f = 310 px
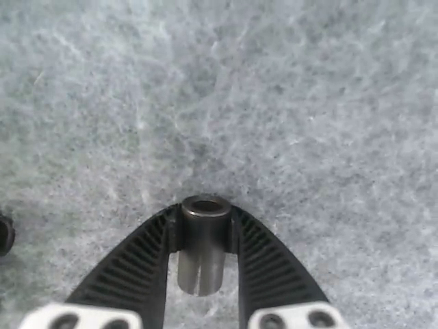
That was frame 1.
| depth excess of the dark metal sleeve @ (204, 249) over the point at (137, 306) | 0.03 m. |
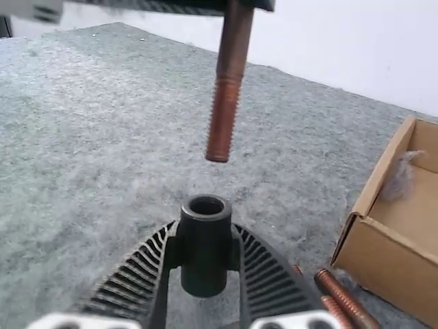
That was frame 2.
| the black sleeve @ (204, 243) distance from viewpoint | 0.12 m. |
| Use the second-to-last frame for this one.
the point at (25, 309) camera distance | 0.15 m. |
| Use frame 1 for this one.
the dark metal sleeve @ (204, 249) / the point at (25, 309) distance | 0.10 m. |
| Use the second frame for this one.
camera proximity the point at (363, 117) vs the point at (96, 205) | The point at (96, 205). |
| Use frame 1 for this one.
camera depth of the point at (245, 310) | 0.08 m. |
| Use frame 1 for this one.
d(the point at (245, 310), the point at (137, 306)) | 0.03 m. |
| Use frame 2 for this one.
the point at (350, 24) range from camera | 0.42 m. |
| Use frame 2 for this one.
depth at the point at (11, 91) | 0.39 m. |
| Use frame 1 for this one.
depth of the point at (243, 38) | 0.10 m. |
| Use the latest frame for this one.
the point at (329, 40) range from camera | 0.44 m. |
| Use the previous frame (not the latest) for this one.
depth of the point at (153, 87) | 0.11 m. |
